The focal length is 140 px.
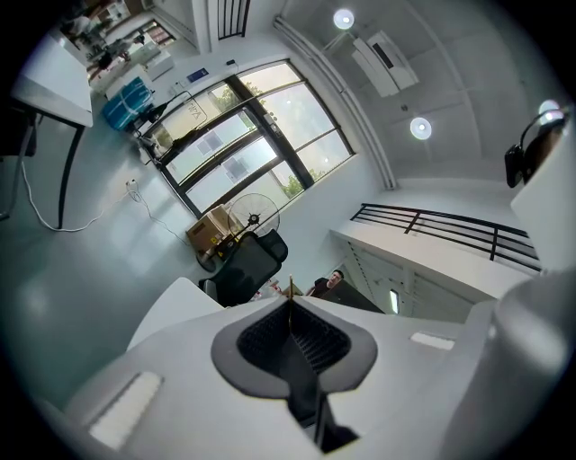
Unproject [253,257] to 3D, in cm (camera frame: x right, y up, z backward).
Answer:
(-27.5, -22.2, -105.7)

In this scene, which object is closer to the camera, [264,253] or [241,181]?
[264,253]

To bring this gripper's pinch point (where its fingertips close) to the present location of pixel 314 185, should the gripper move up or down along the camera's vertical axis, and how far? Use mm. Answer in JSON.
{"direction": "up", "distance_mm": 1093}

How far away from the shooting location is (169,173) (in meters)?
2.280

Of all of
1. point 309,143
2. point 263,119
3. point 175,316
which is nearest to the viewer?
point 175,316

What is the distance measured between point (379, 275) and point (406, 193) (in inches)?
86.08

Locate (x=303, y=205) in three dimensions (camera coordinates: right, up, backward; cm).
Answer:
(36.0, 55.3, -302.0)

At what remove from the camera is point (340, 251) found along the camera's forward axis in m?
3.530

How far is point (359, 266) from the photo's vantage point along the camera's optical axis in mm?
3756

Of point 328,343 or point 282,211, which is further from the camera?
point 282,211

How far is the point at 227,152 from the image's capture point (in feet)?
8.509

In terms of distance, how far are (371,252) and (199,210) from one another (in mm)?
3903

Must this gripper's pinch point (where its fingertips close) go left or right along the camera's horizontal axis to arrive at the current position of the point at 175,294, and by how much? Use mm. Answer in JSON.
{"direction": "left", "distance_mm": 369}

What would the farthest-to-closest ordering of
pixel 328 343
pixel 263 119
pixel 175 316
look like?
pixel 263 119 > pixel 175 316 > pixel 328 343

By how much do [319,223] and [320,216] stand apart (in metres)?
0.157

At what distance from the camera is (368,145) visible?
3.061m

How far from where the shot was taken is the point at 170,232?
158.1cm

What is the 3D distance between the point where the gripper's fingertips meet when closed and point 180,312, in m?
0.434

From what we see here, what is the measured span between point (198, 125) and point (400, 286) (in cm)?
551.2

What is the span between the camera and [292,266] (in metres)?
3.181

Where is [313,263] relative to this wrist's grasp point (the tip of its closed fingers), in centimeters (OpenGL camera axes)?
(64.4, -80.7, -322.8)

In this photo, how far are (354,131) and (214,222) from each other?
4041 millimetres

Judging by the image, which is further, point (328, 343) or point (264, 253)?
point (264, 253)

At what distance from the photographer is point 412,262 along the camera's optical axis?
1.463 m

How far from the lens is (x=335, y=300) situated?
18.96 inches

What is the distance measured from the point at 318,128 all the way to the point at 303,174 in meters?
1.399

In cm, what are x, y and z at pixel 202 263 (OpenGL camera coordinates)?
(-125.3, -49.9, -177.0)
